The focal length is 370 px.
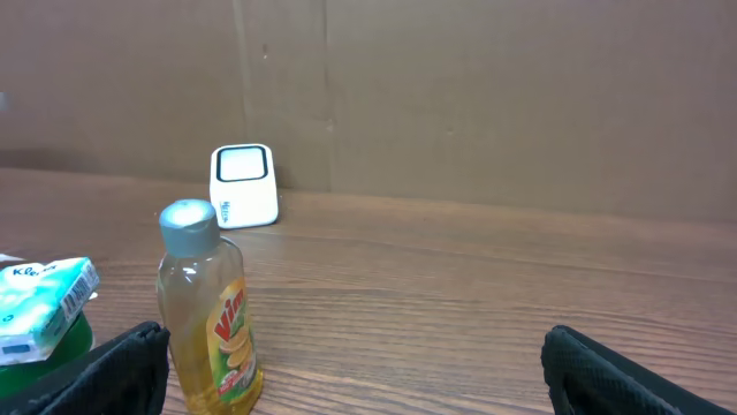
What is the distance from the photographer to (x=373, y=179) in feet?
2.084

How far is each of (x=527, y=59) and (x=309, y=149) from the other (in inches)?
14.10

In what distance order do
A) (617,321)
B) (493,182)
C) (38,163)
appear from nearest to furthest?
1. (617,321)
2. (493,182)
3. (38,163)

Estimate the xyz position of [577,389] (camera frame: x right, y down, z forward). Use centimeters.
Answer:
(4.7, 4.1, 8.2)

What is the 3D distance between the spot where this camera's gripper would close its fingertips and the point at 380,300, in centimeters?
30.8

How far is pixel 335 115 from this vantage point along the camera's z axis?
600 millimetres

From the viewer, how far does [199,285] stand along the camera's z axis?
0.726ft

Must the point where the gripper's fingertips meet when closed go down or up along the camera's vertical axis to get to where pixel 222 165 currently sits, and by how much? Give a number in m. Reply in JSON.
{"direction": "up", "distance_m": 0.094}

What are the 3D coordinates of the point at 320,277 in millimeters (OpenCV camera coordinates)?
(-51, 82, 431)

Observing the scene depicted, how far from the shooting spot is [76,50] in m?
0.644

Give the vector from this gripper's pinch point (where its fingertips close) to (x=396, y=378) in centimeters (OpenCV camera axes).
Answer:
(2.6, 10.7, 21.1)

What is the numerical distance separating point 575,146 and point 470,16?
0.245 metres

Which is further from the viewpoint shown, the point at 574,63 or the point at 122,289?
the point at 574,63

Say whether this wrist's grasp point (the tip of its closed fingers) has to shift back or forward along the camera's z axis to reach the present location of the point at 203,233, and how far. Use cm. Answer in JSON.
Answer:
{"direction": "forward", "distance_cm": 12.2}

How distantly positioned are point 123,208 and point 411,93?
1.609 ft

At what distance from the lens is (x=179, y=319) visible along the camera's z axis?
0.226 meters

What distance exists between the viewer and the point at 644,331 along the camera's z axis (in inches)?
13.99

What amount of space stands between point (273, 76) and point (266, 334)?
41.0cm

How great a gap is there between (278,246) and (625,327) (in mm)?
397

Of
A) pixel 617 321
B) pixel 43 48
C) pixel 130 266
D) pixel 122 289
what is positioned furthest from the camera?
pixel 43 48

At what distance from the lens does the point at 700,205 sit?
56.0 cm

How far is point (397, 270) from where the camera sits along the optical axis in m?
0.445

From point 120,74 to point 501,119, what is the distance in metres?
0.645

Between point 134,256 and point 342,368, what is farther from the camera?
point 134,256

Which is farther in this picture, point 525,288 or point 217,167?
point 217,167

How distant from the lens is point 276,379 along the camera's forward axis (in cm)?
30.4

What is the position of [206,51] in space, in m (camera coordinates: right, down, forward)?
(-0.254, -0.248, 0.595)
